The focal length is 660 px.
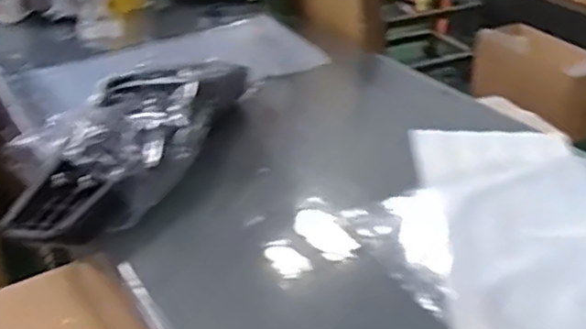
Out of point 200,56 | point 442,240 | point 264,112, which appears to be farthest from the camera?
point 200,56

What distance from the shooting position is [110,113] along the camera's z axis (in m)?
1.099

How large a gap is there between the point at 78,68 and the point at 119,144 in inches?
22.68

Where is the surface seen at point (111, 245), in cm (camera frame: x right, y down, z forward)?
(-27.0, 12.0, 98.1)

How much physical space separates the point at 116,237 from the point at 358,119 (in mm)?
646

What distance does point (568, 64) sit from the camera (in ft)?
8.545

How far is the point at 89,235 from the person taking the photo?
949 millimetres

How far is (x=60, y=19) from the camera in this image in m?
1.772

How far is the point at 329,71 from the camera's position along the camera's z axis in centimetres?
152.9

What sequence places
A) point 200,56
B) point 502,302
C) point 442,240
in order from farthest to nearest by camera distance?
point 200,56
point 442,240
point 502,302

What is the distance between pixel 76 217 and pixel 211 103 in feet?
1.014

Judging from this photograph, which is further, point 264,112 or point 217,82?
point 264,112

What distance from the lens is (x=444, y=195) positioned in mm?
1048

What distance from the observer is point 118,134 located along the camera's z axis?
1.034 metres

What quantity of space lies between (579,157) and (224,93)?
62.0 centimetres

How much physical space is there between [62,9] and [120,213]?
99.9 cm

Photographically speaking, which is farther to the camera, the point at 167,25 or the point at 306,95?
the point at 167,25

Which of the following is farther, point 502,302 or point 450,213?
point 450,213

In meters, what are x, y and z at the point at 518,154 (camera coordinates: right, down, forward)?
(0.380, -0.017, 1.111)

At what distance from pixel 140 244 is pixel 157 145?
0.154 m

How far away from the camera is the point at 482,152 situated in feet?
3.661

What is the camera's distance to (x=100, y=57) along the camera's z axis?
5.129ft

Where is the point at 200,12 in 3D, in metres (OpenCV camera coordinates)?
(-0.244, -0.403, 1.735)
